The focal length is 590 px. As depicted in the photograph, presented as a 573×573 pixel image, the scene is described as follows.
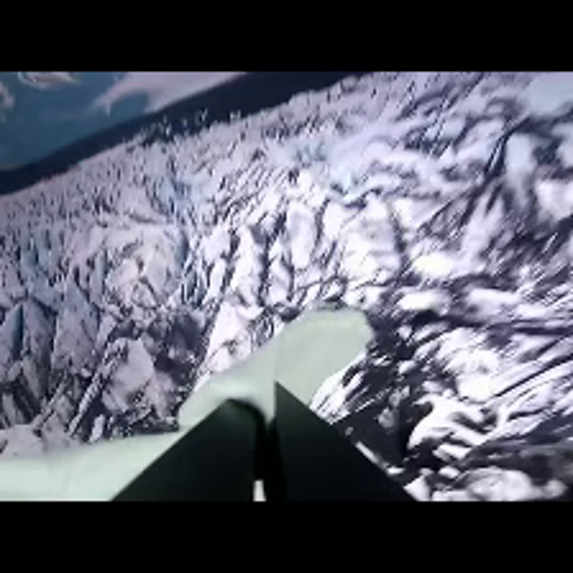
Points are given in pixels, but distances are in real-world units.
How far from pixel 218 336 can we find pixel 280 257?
0.279 feet

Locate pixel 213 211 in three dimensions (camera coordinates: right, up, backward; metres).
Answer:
(-0.032, 0.095, -0.522)

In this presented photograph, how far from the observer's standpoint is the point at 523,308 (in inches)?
16.77

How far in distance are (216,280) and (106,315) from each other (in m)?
0.111

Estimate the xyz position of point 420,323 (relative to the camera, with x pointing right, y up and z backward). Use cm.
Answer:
(13.0, -0.4, -44.7)

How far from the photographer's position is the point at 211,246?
517 millimetres

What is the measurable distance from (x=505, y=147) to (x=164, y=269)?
296mm

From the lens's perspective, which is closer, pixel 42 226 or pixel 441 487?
pixel 441 487

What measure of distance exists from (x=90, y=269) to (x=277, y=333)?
0.194m

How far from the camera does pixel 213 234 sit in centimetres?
51.8

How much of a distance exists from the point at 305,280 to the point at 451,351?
127mm

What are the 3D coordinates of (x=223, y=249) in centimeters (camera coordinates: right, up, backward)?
(-2.3, 6.0, -51.3)

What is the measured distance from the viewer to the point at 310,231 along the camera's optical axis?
491 mm

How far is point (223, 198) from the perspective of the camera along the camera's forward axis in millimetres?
521

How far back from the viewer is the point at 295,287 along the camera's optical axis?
48.6 cm

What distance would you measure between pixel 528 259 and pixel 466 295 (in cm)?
5.0

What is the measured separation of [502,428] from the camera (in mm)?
413

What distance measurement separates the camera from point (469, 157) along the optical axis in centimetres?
45.9

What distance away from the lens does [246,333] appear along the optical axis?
1.617ft
